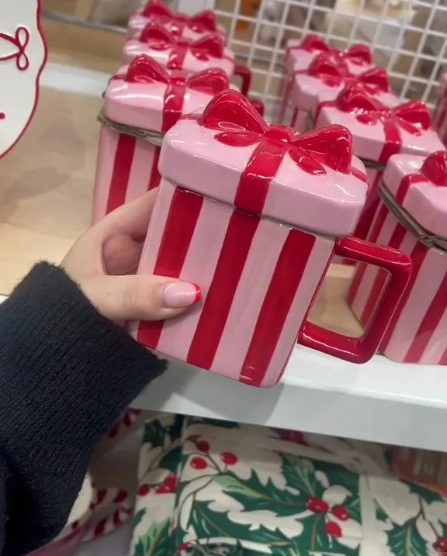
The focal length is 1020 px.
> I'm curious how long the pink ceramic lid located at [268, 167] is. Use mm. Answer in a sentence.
In the real world, the longest dimension of the pink ceramic lid located at [268, 167] is about 93 millimetres.
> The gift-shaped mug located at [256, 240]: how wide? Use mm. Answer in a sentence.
The gift-shaped mug located at [256, 240] measures 120 millimetres across.
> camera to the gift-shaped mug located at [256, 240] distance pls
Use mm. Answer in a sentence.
The gift-shaped mug located at [256, 240] has a depth from the camera of 464 millimetres.
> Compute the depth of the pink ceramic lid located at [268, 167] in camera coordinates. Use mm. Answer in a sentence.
Measured from the camera, the pink ceramic lid located at [268, 167] is 450 millimetres away.
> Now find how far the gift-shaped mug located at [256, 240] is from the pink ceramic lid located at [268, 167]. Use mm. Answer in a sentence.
A straight line from the pink ceramic lid located at [268, 167] to the gift-shaped mug located at [256, 240] would be 35 millimetres long.
